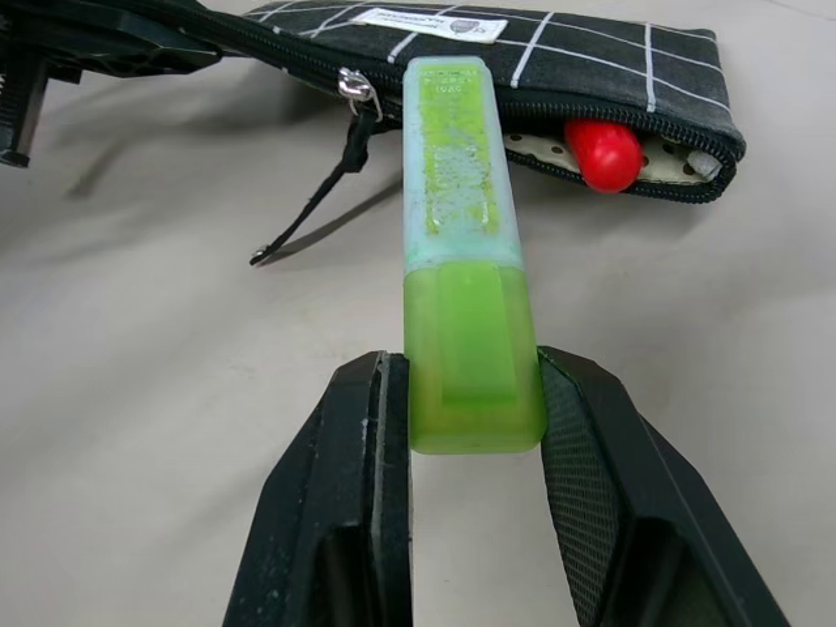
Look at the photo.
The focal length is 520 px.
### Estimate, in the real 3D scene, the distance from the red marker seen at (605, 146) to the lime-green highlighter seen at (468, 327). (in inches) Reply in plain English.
The distance from the red marker seen at (605, 146) to the lime-green highlighter seen at (468, 327) is 3.5 in.

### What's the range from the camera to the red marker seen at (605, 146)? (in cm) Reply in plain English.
Looking through the camera, the red marker seen at (605, 146) is about 14.8 cm away.

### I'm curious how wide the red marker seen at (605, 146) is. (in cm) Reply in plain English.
To grasp the red marker seen at (605, 146), the gripper must open about 1.9 cm.

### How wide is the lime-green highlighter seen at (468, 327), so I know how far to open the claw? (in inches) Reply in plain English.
The physical width of the lime-green highlighter seen at (468, 327) comes out to 0.9 in.

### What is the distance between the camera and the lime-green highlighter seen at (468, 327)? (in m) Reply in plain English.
The distance between the lens and the lime-green highlighter seen at (468, 327) is 0.091 m.

